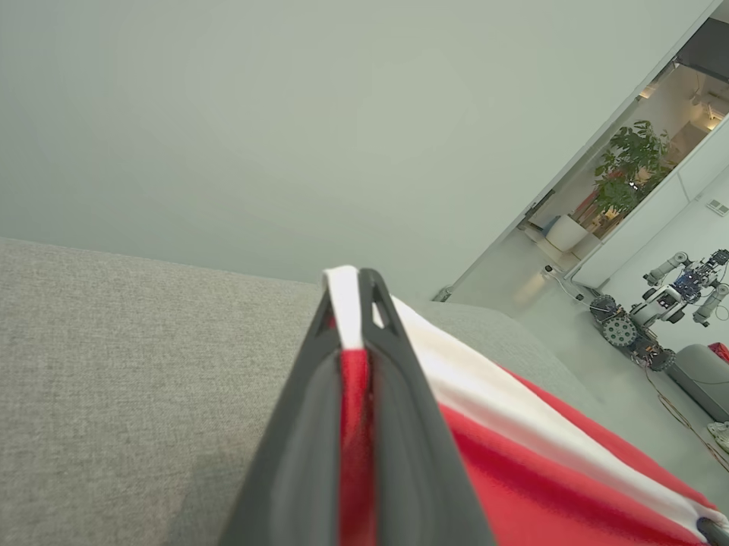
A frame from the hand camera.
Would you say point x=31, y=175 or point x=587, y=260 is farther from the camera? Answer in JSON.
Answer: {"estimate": "point x=587, y=260"}
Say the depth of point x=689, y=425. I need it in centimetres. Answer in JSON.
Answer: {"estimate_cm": 216}
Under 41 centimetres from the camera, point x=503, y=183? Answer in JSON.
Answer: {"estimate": false}
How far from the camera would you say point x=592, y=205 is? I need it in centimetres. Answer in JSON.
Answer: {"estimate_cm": 405}
